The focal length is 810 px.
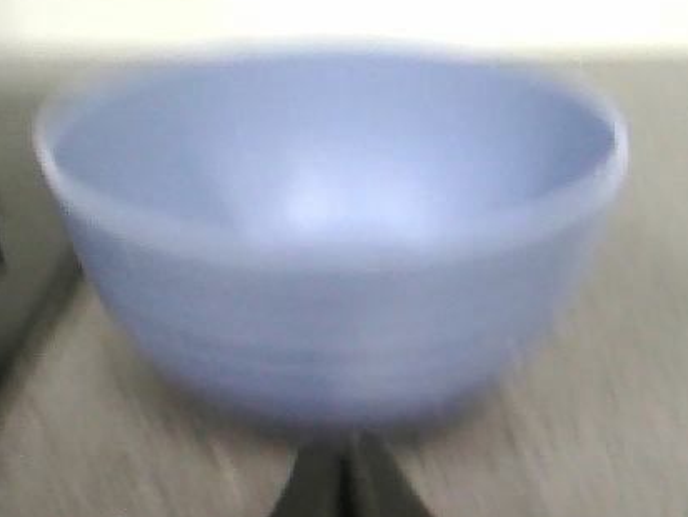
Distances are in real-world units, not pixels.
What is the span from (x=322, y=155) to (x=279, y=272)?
0.12m

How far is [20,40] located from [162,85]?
0.36 m

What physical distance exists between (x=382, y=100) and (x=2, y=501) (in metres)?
0.16

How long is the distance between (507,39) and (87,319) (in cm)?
39.5

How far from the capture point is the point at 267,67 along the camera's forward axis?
26.6 cm

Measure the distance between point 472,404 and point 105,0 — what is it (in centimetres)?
42.3

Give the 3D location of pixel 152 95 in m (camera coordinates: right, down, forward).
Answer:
(-0.057, -0.049, 0.246)

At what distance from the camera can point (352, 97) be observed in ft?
0.88

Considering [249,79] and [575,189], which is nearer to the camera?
[575,189]

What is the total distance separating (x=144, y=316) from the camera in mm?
184

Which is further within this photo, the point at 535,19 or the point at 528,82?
the point at 535,19

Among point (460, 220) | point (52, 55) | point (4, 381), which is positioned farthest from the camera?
point (52, 55)

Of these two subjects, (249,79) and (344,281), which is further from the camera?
(249,79)

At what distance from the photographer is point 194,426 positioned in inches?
8.87

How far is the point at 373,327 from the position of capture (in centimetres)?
16.6

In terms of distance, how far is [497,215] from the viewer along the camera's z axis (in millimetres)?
246

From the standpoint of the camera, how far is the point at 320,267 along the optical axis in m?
0.16

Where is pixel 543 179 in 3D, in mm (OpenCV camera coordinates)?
(57, -22, 232)

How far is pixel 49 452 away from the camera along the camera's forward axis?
0.706 ft

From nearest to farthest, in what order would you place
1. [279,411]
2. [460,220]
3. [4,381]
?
[279,411]
[4,381]
[460,220]

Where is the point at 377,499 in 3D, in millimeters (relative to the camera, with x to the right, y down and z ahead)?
(4, 28, 93)

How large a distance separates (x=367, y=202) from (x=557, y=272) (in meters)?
0.10

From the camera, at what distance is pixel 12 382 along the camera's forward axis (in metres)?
0.24
